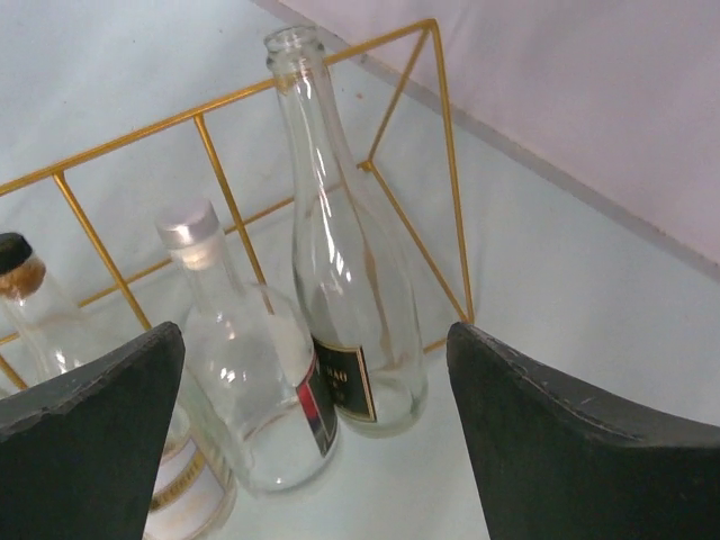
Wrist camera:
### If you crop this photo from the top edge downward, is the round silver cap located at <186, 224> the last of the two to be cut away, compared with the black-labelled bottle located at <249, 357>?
No

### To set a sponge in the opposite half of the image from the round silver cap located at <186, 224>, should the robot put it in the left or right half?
Right

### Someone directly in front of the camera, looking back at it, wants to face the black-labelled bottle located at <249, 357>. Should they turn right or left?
Right

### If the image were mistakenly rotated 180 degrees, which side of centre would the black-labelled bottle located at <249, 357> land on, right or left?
Right

